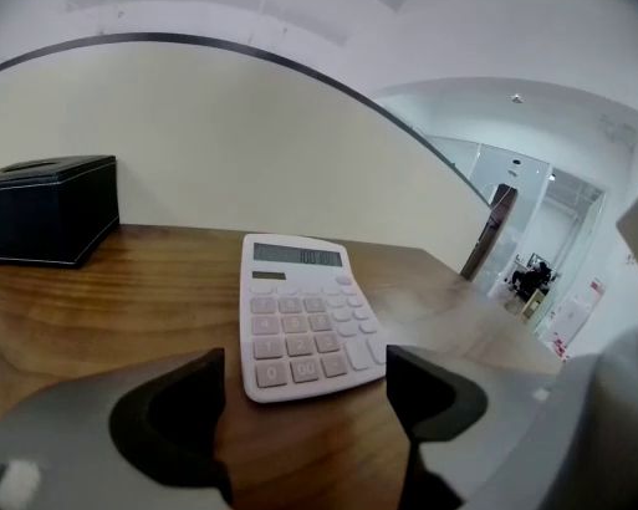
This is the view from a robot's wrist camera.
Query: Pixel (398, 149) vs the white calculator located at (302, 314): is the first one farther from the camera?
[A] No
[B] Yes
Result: B
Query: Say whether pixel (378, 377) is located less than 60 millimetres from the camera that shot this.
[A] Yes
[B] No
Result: B
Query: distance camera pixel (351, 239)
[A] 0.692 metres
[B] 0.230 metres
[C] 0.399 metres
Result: C
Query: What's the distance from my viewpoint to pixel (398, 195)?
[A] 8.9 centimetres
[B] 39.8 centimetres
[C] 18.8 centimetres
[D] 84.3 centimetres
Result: B
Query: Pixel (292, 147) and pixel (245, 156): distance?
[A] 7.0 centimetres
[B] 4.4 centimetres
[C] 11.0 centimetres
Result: A
